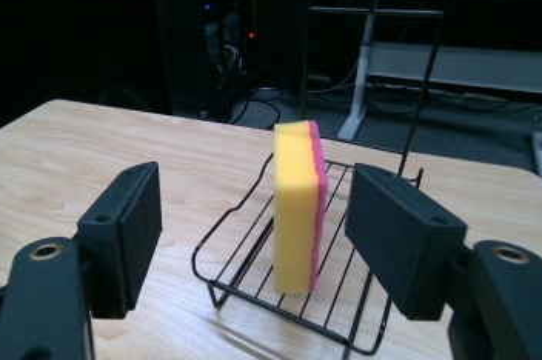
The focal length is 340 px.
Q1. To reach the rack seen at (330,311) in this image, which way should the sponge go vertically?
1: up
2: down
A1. 2

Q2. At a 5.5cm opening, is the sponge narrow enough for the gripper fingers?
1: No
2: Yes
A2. 2

